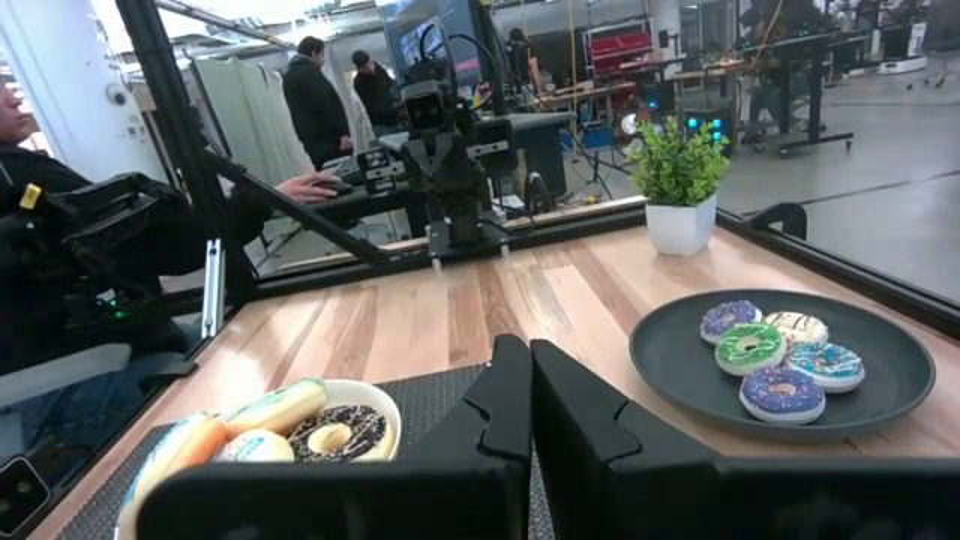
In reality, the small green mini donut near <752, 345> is 5 cm wide.
